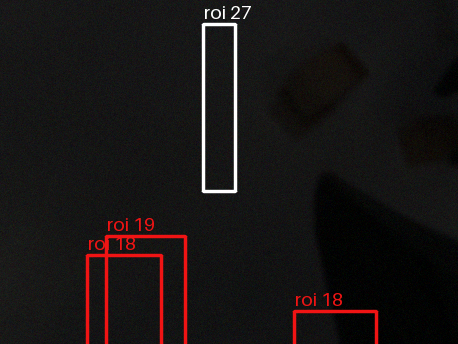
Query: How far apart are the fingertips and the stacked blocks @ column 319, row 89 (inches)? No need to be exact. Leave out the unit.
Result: 9
